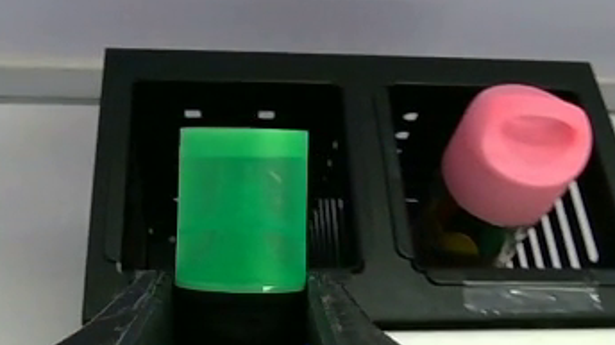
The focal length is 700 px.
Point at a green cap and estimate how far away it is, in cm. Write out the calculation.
Location: (242, 236)
Endpoints: (240, 294), (243, 129)
Size in pixels = sqrt((243 - 240)**2 + (294 - 129)**2) = 165 px
True size ~ 3.0 cm
Depth = focal length * true size / size in pixels = 700 * 3.0 / 165 = 12.7 cm
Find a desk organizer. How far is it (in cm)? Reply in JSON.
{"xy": [367, 192], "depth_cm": 23.3}
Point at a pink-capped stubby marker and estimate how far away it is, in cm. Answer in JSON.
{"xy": [513, 156], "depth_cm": 22.4}
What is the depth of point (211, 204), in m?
0.127
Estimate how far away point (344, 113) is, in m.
0.249
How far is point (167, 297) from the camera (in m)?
0.136
